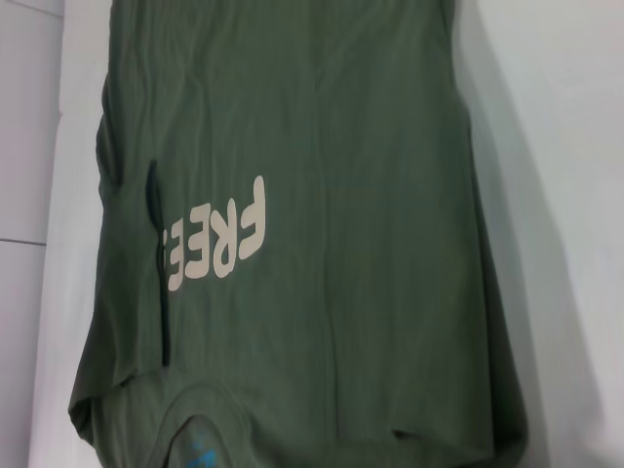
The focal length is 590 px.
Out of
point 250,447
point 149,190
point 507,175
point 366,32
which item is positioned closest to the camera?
point 507,175

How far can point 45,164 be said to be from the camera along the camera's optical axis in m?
0.955

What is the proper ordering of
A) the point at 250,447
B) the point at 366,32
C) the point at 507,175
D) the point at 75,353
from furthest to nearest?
the point at 75,353 → the point at 250,447 → the point at 366,32 → the point at 507,175

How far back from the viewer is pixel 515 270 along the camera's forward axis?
8.19 inches

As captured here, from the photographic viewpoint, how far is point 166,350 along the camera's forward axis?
45.4cm

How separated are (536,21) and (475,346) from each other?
0.119m

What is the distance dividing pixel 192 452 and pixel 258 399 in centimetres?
9.6

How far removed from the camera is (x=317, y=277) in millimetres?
297

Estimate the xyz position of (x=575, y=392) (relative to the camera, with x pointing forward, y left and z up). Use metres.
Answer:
(0.186, -0.080, -0.048)

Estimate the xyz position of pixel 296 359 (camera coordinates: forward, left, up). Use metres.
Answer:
(0.311, 0.011, -0.064)

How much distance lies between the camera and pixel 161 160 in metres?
0.509

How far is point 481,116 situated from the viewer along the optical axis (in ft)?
0.749

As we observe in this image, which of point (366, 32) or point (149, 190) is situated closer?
point (366, 32)

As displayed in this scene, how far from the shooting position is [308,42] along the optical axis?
1.080ft

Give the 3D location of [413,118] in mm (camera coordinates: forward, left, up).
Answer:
(253, -41, 51)

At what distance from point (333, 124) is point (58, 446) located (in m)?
0.625

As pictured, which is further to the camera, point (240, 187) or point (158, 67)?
point (158, 67)

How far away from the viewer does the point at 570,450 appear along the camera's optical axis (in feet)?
0.613

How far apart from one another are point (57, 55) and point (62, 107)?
125 millimetres

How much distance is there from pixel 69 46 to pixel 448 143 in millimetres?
846

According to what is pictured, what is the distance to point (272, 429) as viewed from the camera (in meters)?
0.323

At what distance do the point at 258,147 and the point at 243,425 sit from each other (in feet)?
0.553

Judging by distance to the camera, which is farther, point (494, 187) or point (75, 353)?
point (75, 353)
